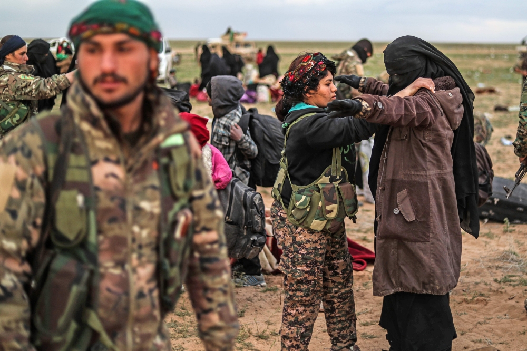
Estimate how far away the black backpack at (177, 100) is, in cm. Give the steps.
Endpoints: (160, 88), (190, 111)
Real span ≈ 33.9 cm
Span in pixels = √((190 - 160)² + (111 - 88)²) = 38 px
Focal length ≈ 550 px
Depth = focal length · real span / span in pixels = 550 · 33.9 / 38 = 490.7 cm
